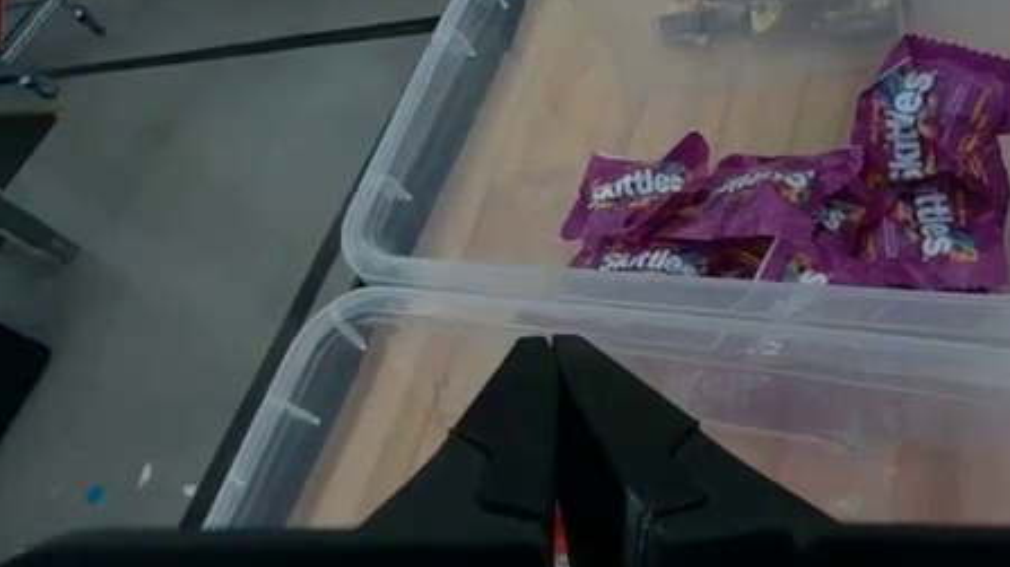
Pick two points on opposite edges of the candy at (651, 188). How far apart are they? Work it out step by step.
Real size ≈ 7.3 cm
Opposite edges: (575, 204), (705, 177)
Size in the image = √((705 − 575)² + (204 − 177)²) = 133 px
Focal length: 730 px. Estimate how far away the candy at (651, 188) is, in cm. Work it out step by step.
Distance = focal length × real size / size in the image = 730 × 7.3 / 133 = 40.1 cm
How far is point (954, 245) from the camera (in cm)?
30.5
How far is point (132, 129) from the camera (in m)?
2.79
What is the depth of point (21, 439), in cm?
203.7
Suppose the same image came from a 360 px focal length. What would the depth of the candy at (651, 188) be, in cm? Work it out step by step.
Distance = focal length × real size / size in the image = 360 × 7.3 / 133 = 19.8 cm
